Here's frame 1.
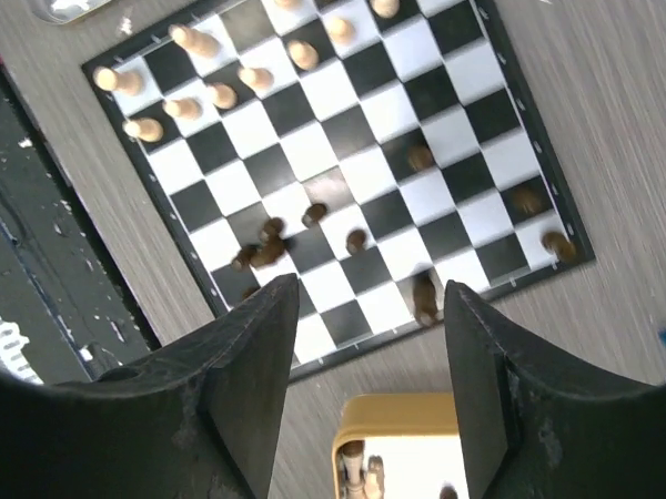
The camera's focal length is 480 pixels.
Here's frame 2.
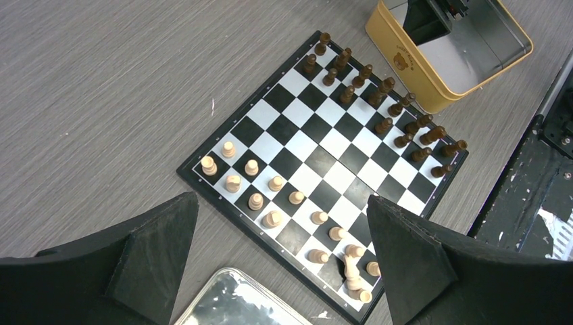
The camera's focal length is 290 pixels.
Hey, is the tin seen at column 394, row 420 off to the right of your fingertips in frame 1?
Yes

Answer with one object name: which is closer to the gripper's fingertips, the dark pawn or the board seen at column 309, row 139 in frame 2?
The board

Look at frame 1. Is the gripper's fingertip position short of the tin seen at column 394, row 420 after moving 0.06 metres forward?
No

